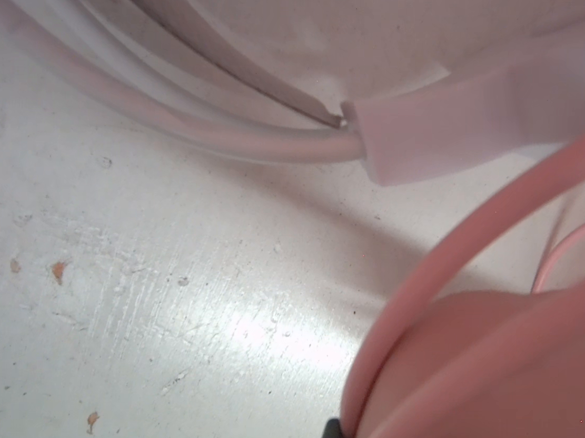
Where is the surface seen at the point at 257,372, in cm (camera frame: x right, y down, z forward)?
(-1.4, 6.4, 15.9)

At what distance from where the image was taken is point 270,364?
158mm

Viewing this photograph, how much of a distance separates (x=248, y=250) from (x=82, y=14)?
0.083 m

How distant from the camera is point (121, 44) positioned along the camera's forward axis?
0.120m

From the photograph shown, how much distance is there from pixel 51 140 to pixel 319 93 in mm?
86

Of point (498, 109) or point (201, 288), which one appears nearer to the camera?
point (498, 109)

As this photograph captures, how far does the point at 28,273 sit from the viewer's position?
0.137 meters

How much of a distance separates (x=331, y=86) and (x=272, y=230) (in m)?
0.054

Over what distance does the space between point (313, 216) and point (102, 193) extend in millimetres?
72

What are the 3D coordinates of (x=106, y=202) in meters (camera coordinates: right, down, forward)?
(-0.061, -0.005, 0.132)

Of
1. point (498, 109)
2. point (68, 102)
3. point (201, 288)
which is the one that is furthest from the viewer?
point (201, 288)

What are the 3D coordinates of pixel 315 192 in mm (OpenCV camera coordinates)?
(10, -9, 138)

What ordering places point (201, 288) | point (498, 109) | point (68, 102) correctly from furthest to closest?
point (201, 288) > point (68, 102) > point (498, 109)

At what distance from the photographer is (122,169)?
13.0cm

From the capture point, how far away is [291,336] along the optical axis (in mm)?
155

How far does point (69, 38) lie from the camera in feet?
0.388

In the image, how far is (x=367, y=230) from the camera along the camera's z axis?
0.473 feet

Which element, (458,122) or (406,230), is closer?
(458,122)

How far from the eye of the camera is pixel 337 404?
169mm

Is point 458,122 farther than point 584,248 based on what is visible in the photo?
No

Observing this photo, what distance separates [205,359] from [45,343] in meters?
0.056

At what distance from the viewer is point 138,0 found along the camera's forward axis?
0.117 meters

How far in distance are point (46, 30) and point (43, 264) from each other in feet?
0.229
